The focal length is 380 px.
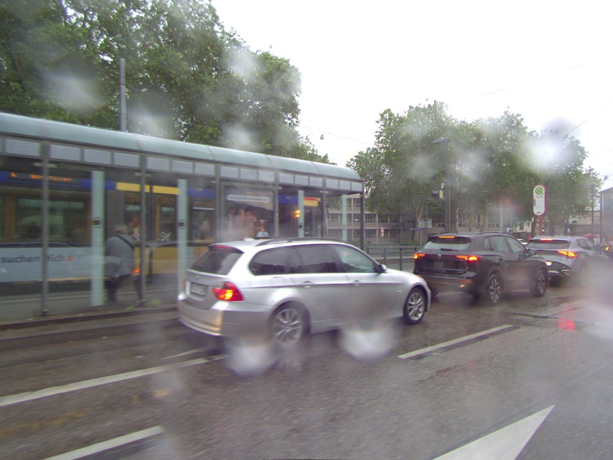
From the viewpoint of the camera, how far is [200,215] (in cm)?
1010

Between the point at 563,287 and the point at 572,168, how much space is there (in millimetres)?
67390

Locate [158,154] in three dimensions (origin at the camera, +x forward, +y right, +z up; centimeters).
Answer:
(664, -260, 127)

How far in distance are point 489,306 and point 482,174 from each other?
50.0 m

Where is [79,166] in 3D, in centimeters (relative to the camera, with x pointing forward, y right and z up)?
(730, -437, 117)

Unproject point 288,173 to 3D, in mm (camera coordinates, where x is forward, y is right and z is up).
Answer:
(8393, -412, 1204)

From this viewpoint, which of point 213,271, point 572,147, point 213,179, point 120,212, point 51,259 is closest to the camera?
point 213,271

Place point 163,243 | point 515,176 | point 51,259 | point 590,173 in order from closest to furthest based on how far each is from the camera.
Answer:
point 51,259, point 163,243, point 515,176, point 590,173

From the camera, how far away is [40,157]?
561 centimetres

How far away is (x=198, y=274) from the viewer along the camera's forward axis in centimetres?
479

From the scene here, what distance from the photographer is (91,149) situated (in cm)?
601

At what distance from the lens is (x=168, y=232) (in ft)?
32.0

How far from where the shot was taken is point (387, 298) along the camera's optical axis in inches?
240

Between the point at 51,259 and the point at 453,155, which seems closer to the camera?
the point at 51,259

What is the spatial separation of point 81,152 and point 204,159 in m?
2.03

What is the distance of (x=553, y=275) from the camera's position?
40.9 ft

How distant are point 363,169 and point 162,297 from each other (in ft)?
159

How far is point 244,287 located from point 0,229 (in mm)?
6137

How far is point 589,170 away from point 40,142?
82902 mm

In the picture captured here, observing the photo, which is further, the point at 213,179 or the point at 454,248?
the point at 454,248

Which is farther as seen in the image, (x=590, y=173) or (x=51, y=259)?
(x=590, y=173)

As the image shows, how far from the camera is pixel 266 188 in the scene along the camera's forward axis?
806cm

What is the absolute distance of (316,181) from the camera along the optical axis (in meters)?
8.94
